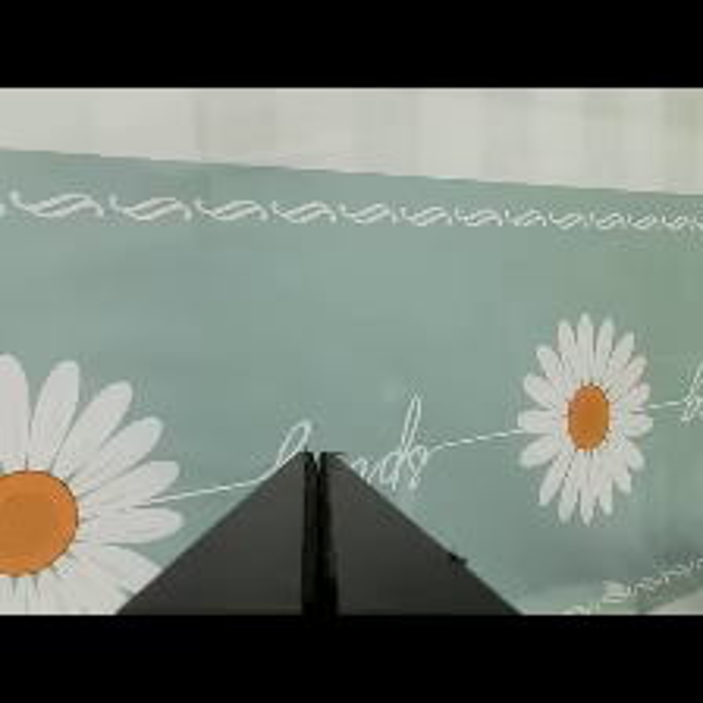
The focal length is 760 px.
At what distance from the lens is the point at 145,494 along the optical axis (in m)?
0.293

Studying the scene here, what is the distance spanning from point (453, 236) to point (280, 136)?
10.5 centimetres

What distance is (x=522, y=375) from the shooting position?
407mm

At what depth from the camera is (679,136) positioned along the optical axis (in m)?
0.478

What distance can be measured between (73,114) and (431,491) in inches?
9.16

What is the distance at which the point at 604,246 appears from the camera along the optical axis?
17.37 inches

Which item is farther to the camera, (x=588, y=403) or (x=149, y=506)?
(x=588, y=403)

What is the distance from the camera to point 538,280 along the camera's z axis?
0.411m

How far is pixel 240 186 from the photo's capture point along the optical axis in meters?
0.311

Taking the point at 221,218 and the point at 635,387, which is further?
the point at 635,387

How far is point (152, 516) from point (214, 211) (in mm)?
124

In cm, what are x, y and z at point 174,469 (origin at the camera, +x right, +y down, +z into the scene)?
(-6.1, 4.2, 29.9)

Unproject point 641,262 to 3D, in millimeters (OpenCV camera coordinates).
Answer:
(192, -62, 461)

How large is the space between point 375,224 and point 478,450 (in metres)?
0.130

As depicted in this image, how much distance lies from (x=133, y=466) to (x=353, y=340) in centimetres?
11.4

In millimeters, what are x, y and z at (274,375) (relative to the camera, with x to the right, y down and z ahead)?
(-23, 5, 323)

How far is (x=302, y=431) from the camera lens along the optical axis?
1.087ft

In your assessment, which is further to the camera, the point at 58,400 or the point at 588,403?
the point at 588,403

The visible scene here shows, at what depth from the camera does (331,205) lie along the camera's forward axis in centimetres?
33.6

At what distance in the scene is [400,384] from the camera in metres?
0.361

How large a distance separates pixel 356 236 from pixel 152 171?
98mm
